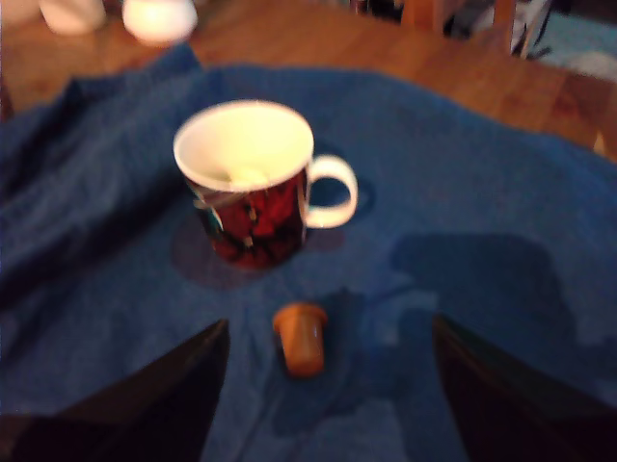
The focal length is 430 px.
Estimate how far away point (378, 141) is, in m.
0.36
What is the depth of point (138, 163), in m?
0.29
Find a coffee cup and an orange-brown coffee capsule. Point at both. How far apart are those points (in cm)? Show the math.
Coffee cup: at (252, 184), depth: about 23.0 cm
Orange-brown coffee capsule: at (302, 338), depth: about 22.8 cm
Gap in the image plane: about 8.6 cm
Depth gap = 23.0 - 22.8 = 0.2 cm
Total distance = sqrt(gap in the image plane^2 + depth gap^2) = sqrt(8.6^2 + 0.2^2) = 8.6 cm
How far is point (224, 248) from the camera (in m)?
0.28
